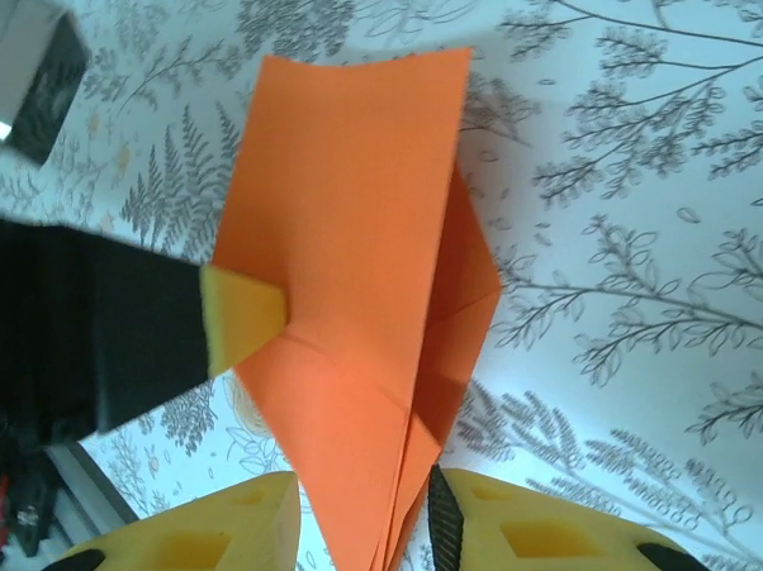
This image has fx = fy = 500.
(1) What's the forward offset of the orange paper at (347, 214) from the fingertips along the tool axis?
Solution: Around 3.6 in.
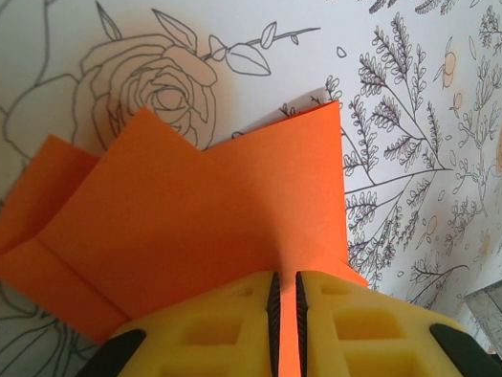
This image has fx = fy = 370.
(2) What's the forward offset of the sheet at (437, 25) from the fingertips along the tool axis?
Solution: Around 2.7 in.
